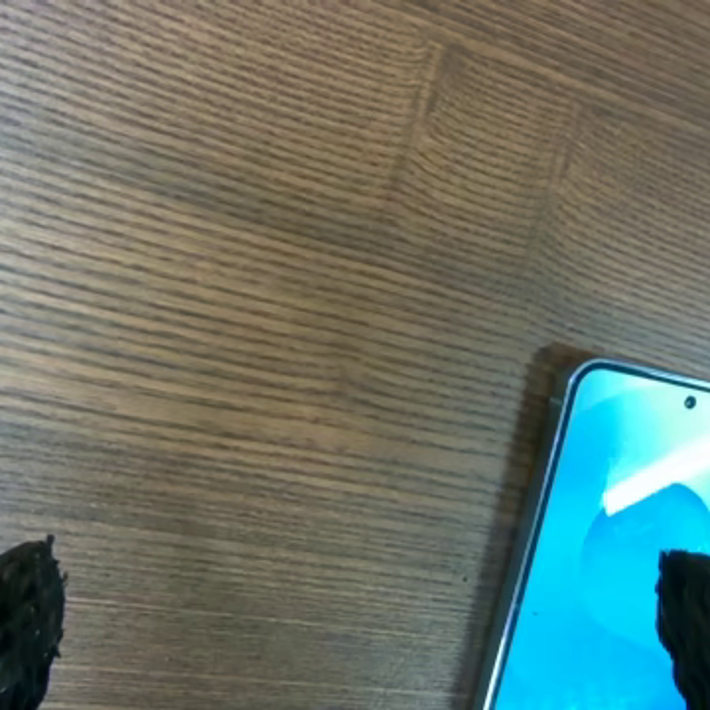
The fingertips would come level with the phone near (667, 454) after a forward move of 0.062 m.
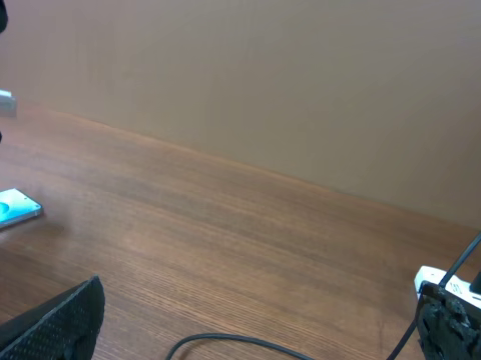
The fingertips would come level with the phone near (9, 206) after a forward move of 0.260 m.
